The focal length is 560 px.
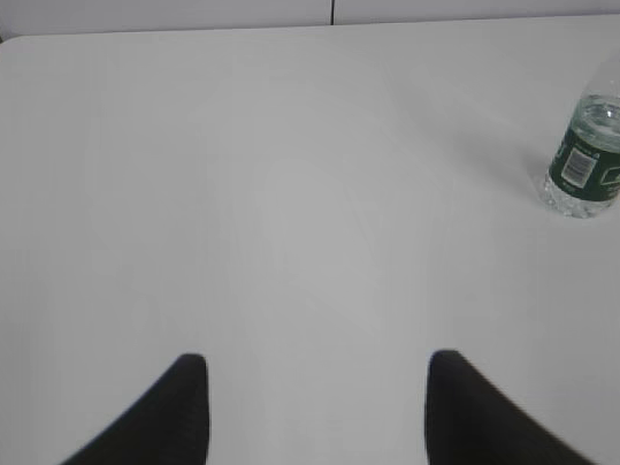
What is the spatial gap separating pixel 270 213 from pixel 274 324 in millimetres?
104

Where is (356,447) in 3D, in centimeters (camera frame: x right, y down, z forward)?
(2.6, 12.2, 32.5)

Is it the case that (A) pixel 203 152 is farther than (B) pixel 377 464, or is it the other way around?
(A) pixel 203 152

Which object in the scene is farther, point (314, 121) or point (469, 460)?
point (314, 121)

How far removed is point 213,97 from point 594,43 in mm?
421

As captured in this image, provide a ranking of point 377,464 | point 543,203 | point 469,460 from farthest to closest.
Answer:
point 543,203, point 377,464, point 469,460

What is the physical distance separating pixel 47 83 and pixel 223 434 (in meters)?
0.42

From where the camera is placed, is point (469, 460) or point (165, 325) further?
point (165, 325)

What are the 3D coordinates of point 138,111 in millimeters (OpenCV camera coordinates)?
(-164, -116, 542)

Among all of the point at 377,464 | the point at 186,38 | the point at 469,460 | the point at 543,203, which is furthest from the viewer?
the point at 186,38

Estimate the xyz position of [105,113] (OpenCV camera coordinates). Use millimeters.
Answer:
(-195, -113, 539)

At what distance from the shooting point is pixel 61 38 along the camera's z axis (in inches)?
24.92

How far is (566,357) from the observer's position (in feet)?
1.20

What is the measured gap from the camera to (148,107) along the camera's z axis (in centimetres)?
54.5

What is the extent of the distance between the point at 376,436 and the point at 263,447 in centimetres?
6.5

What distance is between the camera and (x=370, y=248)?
42.7cm

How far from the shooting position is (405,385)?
0.35 metres

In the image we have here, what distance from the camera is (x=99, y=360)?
0.36 metres

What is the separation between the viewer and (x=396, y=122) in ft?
1.74

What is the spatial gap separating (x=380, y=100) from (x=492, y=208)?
0.17 meters

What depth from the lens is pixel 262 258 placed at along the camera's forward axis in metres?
0.42

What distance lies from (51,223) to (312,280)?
21.0cm

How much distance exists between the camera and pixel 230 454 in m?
0.32
